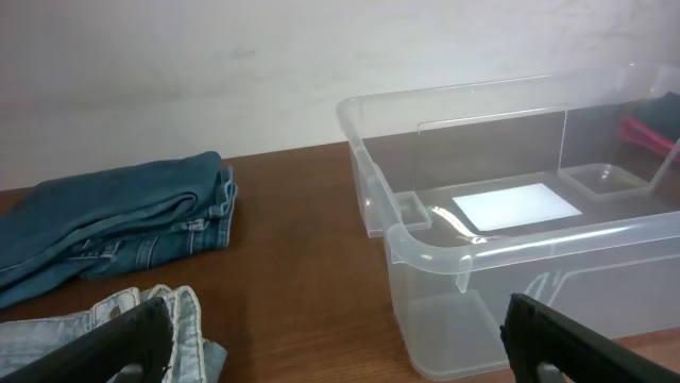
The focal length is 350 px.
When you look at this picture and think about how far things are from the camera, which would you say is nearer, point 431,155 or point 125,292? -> Measured from the camera, the closer of point 431,155 and point 125,292 is point 125,292.
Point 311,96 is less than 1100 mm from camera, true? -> yes
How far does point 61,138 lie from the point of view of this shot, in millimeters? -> Point 61,138 lies at roughly 552 mm from the camera.
